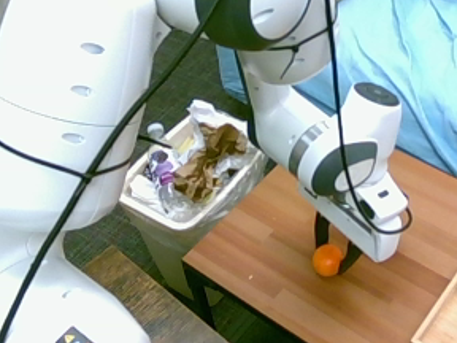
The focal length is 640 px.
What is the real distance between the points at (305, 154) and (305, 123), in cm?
4.6
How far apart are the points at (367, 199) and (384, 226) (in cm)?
5.0
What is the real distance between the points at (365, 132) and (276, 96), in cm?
13.0
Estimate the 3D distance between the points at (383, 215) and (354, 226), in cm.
8.5
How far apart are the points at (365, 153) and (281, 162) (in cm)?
11.9
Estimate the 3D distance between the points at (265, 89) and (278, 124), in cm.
8.4
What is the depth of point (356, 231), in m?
1.01
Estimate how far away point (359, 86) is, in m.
0.90
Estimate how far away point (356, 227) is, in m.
1.00
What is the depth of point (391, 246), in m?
0.98
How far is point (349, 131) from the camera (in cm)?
85.2
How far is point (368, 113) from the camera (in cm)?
86.5
